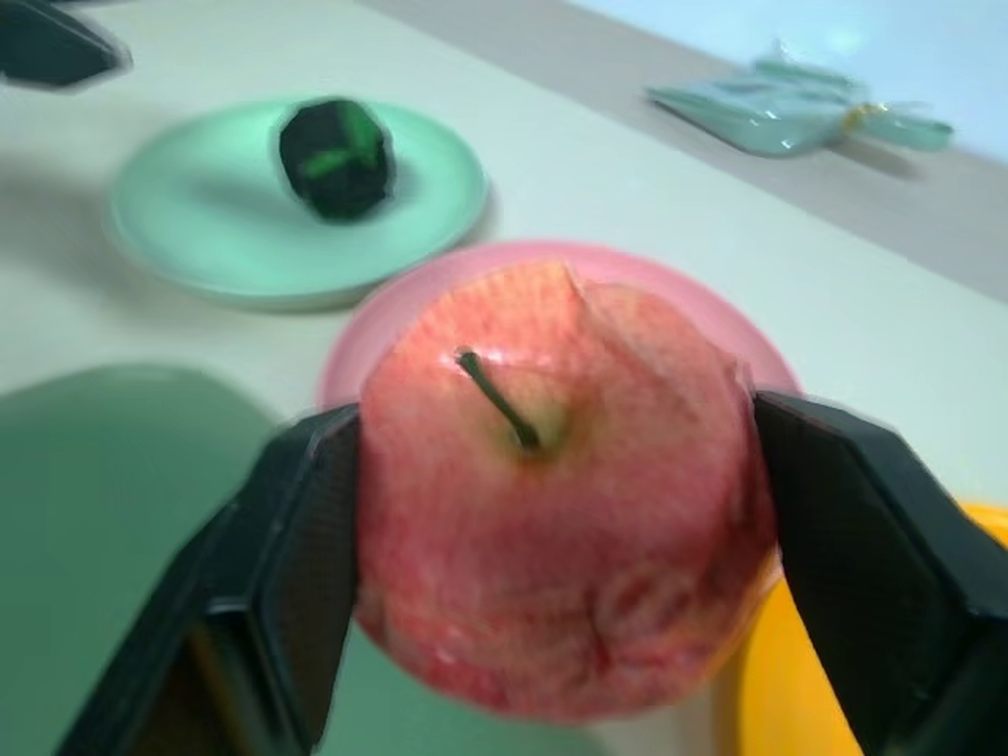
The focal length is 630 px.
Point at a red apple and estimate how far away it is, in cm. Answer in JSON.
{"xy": [569, 536], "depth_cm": 8.0}
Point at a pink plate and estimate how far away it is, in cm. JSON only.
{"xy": [403, 295], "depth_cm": 29.4}
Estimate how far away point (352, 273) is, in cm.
31.5
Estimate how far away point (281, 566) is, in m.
0.063
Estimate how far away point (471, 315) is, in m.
0.109
